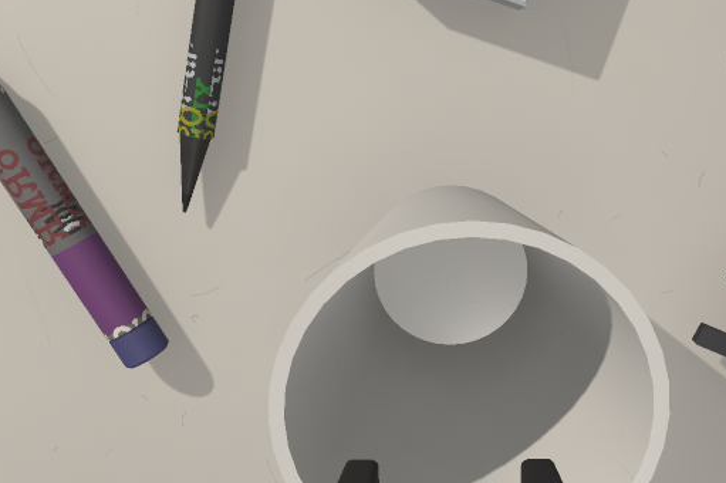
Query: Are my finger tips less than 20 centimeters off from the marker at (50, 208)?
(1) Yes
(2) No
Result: 1
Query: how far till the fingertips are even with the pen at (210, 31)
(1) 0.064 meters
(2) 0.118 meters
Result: 2
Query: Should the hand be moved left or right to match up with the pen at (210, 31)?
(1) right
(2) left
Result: 2
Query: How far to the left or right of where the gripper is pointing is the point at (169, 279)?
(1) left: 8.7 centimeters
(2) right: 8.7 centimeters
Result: 1
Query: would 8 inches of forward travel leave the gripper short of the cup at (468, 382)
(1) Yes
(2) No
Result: 2
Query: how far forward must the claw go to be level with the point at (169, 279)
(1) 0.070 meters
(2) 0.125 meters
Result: 2
